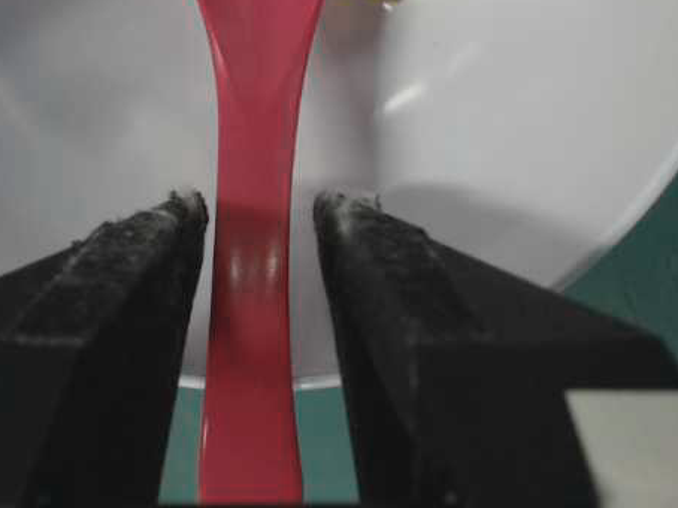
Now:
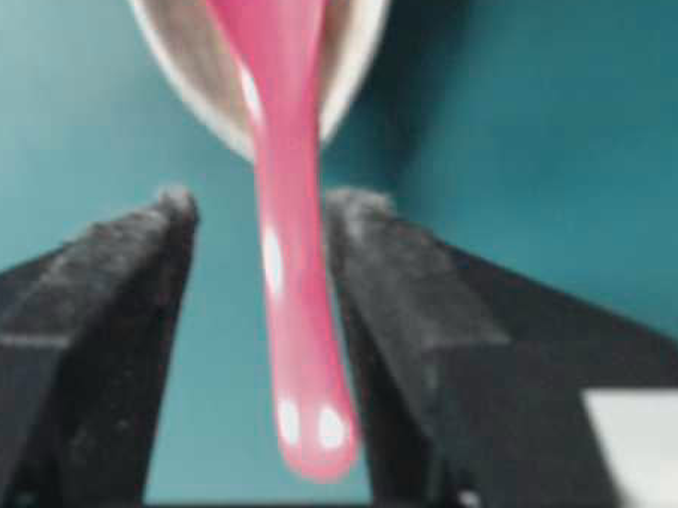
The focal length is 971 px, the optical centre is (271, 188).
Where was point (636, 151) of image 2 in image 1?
out of view
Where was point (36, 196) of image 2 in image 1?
out of view
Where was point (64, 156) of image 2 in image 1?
out of view
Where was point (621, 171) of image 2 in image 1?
out of view
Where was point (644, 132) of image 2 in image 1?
out of view
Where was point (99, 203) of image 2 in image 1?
out of view
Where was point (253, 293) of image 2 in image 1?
out of view
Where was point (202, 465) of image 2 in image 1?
out of view
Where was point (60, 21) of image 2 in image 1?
out of view
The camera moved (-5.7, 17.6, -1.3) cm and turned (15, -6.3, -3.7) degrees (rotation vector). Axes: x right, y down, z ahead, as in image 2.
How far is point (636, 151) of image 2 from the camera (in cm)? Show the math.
Same point in image 1: out of view, so can't triangulate
Depth by eye ≈ 23.2 cm
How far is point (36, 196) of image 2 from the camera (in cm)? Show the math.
Same point in image 1: out of view, so can't triangulate
Depth by eye ≈ 26.8 cm
